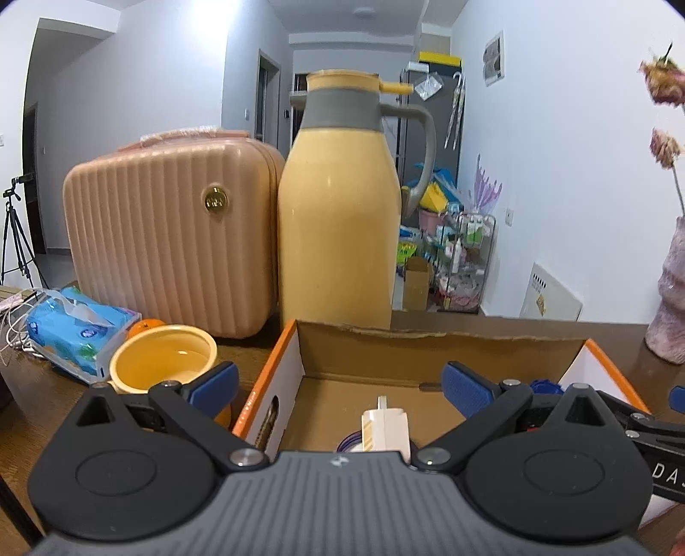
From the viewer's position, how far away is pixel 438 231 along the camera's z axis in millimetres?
2260

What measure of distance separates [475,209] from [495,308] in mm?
800

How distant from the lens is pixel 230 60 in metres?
2.06

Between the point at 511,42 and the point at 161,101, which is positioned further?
the point at 161,101

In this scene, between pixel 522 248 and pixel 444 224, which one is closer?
pixel 522 248

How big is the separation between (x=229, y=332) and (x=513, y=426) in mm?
337

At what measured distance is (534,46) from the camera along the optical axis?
1.03m

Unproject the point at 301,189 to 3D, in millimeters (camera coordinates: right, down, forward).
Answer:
(-39, -94, 303)

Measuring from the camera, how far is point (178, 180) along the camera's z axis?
28.9 cm

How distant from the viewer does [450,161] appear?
102.08 inches

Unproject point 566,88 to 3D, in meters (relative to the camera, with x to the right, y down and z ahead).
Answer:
(0.927, -0.813, 0.883)

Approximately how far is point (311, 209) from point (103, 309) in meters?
0.27

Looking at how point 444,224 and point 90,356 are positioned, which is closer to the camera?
point 90,356

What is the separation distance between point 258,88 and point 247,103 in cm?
42.9

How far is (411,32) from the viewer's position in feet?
10.14

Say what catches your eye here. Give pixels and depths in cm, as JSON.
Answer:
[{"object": "pink ribbed case", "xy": [171, 235], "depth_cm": 31.3}, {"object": "white plug adapter", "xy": [385, 430], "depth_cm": 20.5}, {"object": "yellow mug", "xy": [165, 364], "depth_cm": 26.1}, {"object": "purple-rimmed lid", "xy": [348, 445], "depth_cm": 23.6}, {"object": "orange-edged cardboard box", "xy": [445, 341], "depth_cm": 29.5}, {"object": "blue tissue pack", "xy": [77, 329], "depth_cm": 25.6}]

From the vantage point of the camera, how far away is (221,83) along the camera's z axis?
80.65 inches

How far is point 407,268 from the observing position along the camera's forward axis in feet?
6.74
